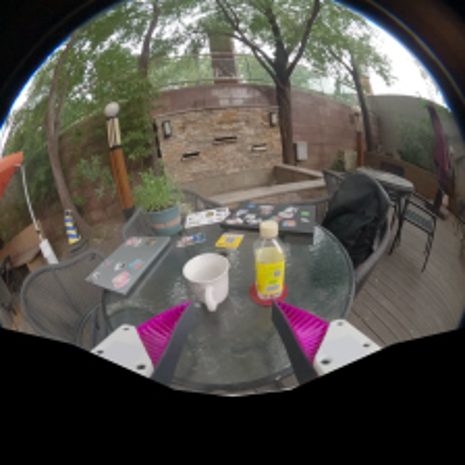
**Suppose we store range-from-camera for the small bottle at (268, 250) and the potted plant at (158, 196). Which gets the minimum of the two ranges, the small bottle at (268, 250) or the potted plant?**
the small bottle

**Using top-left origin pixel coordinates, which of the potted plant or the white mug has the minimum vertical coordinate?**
the potted plant

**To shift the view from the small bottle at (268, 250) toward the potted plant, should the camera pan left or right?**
left

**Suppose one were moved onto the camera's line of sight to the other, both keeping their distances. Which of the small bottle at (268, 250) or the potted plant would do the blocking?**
the small bottle

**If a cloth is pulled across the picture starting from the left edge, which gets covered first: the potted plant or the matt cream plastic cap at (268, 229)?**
the potted plant

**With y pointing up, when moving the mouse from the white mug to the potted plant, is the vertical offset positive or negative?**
positive

